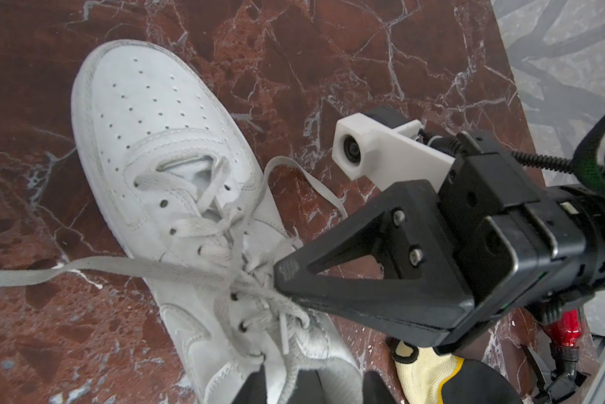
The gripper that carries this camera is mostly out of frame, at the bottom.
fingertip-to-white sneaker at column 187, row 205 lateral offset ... 5.7 cm left
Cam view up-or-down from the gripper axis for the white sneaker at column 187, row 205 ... up
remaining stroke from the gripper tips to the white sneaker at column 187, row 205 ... 6.6 cm
